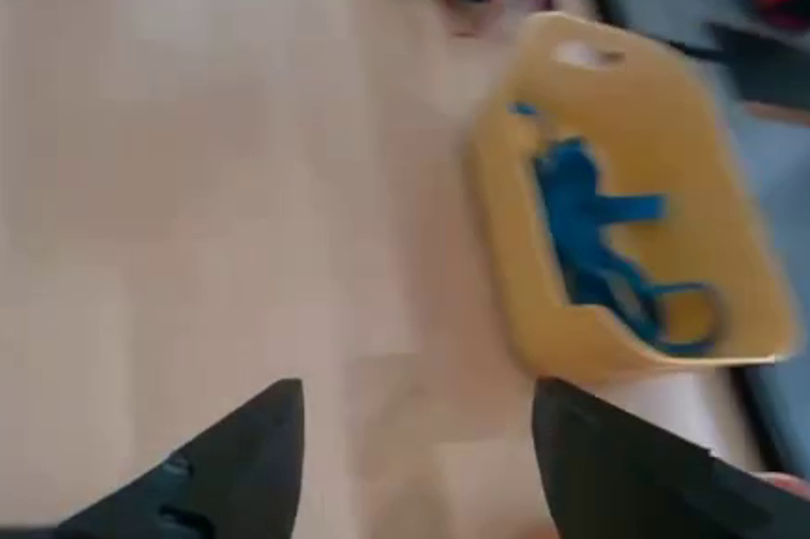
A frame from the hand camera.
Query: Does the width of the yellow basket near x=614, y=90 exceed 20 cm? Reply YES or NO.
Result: NO
